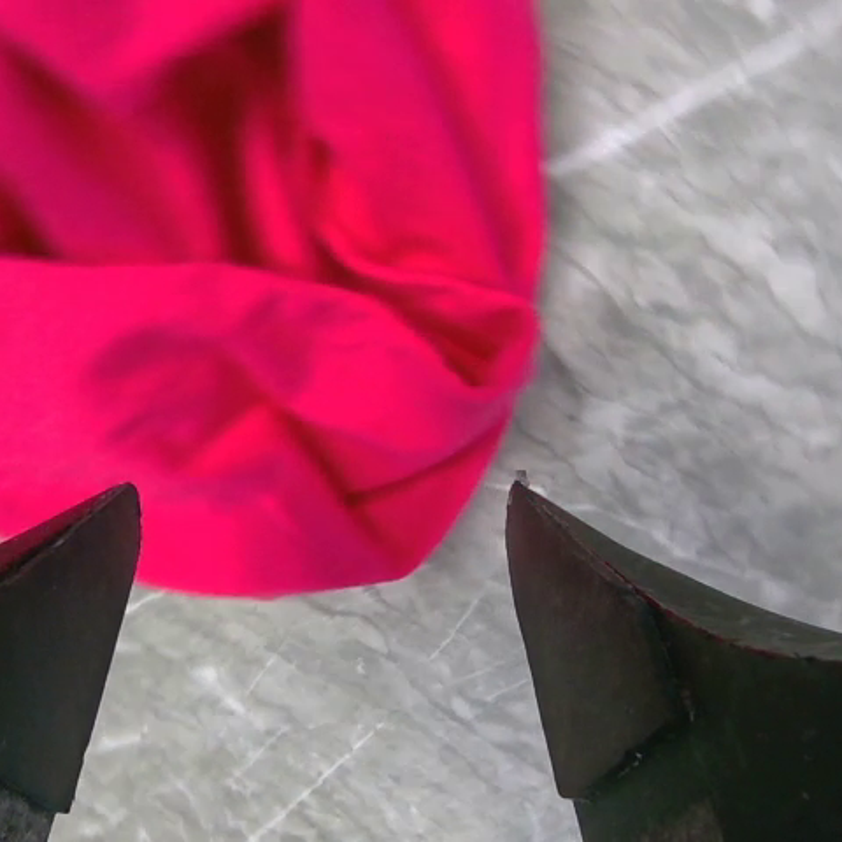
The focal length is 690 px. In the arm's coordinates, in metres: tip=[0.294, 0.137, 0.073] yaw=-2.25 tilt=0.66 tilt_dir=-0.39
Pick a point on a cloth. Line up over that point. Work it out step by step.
Cloth: pixel (202, 253)
Spot straight below the gripper: (351, 457)
Gap right in the picture ≈ -0.029 m
Gap up in the picture ≈ 0.052 m
Picture right, in the arm's axes = (cos(yaw), sin(yaw)) = (cos(-2.25), sin(-2.25)) = (-0.628, -0.778)
Picture up, in the arm's axes = (-sin(yaw), cos(yaw)) = (0.778, -0.628)
Move = gap right · picture right + gap up · picture up = -0.029 · (-0.628, -0.778) + 0.052 · (0.778, -0.628) = (0.059, -0.010) m
New position = tip + move = (0.294, 0.137) + (0.059, -0.010) = (0.353, 0.127) m
Length of the move = √(0.059² + (-0.010)²) = 0.060 m
Lined up to begin with (within 0.02 m)? 0.060 ≥ 0.02, so no
